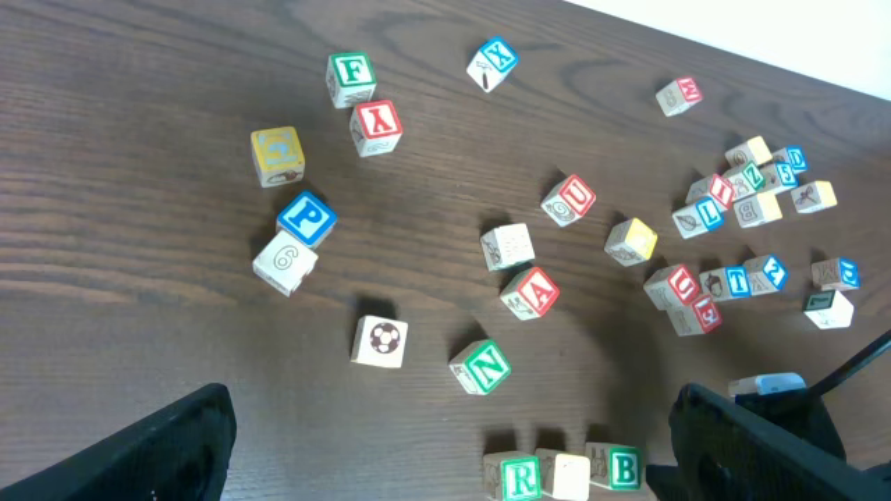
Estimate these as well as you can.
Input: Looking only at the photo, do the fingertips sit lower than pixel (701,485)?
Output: No.
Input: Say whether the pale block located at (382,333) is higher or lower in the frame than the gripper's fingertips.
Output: Higher.
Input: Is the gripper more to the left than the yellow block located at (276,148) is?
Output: No.
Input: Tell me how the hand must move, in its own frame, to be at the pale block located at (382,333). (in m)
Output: Left by 0.045 metres / down by 0.111 metres / forward by 0.178 metres.
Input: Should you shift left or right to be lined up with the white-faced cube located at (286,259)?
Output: Left.
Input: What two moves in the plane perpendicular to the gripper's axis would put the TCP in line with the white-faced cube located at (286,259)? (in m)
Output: Left by 0.106 metres / down by 0.062 metres.
